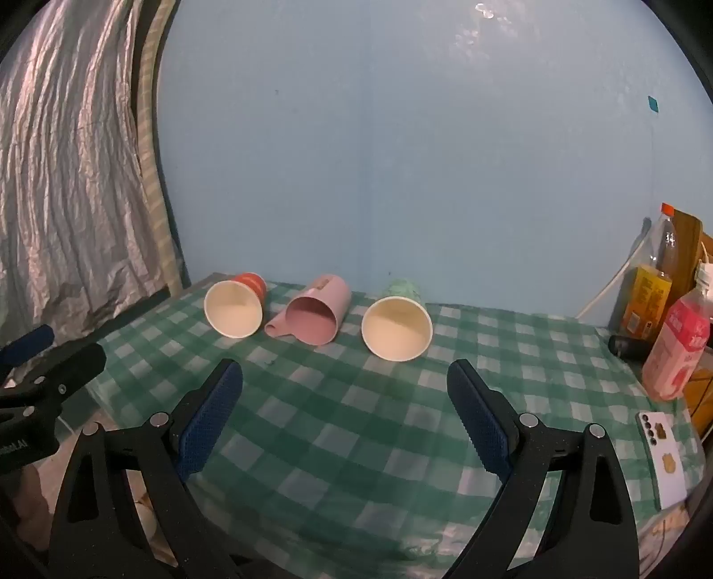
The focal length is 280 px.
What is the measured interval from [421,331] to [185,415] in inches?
12.29

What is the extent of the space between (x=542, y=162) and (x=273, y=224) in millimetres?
498

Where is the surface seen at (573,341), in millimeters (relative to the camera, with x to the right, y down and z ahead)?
(382, 87, 342)

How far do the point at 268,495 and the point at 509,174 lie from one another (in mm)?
501

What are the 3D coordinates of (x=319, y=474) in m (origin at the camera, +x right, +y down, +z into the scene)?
(-0.023, 0.156, 0.194)

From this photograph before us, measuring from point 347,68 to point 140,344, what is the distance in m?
0.560

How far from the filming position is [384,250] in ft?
1.539

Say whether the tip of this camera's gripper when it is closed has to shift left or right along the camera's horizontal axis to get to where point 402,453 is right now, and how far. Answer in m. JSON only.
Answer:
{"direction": "right", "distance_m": 0.049}

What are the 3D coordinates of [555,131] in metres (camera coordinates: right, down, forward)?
(0.327, -0.249, 0.284)

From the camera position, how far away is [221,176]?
0.512 meters

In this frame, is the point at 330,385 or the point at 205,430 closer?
the point at 205,430

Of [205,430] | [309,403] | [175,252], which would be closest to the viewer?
[205,430]

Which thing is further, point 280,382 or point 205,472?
point 280,382

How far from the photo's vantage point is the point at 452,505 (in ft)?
0.519

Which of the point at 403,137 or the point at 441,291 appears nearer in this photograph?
the point at 403,137

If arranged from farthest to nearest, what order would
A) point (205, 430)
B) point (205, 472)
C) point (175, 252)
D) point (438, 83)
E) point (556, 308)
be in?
point (175, 252)
point (556, 308)
point (438, 83)
point (205, 472)
point (205, 430)

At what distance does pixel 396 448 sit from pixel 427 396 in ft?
0.256

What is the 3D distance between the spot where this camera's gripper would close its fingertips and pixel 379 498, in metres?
0.139

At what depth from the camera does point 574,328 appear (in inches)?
14.39

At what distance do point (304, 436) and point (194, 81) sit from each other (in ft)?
2.407

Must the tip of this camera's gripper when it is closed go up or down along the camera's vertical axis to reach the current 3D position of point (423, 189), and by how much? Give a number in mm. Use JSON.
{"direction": "up", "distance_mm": 196}

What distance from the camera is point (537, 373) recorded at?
0.951 feet

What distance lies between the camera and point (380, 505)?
0.546 feet

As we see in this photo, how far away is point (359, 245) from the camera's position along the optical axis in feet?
1.571

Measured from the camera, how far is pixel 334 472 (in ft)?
0.644

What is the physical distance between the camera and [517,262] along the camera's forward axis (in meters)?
0.398

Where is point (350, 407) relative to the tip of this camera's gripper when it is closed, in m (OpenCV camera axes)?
(0.003, 0.085, 0.137)
